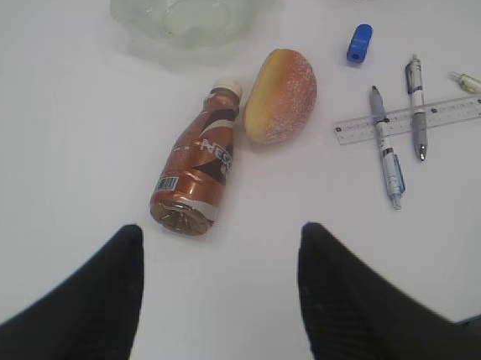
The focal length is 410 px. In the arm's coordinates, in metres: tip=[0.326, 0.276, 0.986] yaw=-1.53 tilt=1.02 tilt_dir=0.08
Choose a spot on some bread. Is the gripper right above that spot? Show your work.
Bread: pixel (281, 97)
Going straight down, the gripper lands: below the image
Gap right in the image ≈ 0.051 m
Gap up in the image ≈ 0.224 m
Image right, in the arm's axes = (cos(yaw), sin(yaw)) = (cos(-1.53), sin(-1.53)) = (0.041, -0.999)
Image up, in the arm's axes = (-sin(yaw), cos(yaw)) = (0.999, 0.041)
Move = gap right * image right + gap up * image up = 0.051 * (0.041, -0.999) + 0.224 * (0.999, 0.041) = (0.226, -0.042) m
Target = tip + move = (0.326, 0.276) + (0.226, -0.042) = (0.552, 0.234) m
Distance to move = sqrt(0.226^2 + (-0.042)^2) = 0.230 m
Lined up (within 0.02 m)? 0.230 >= 0.02, so no
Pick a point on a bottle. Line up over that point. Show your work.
Bottle: pixel (201, 162)
Going straight down, the gripper lands: below the image
Gap right in the image ≈ -0.023 m
Gap up in the image ≈ 0.152 m
Image right, in the arm's axes = (cos(yaw), sin(yaw)) = (cos(-1.53), sin(-1.53)) = (0.041, -0.999)
Image up, in the arm's axes = (-sin(yaw), cos(yaw)) = (0.999, 0.041)
Move = gap right * image right + gap up * image up = -0.023 * (0.041, -0.999) + 0.152 * (0.999, 0.041) = (0.151, 0.029) m
Target = tip + move = (0.326, 0.276) + (0.151, 0.029) = (0.477, 0.305) m
Distance to move = sqrt(0.151^2 + 0.029^2) = 0.154 m
Lined up to begin with (within 0.02 m)? 0.154 >= 0.02, so no
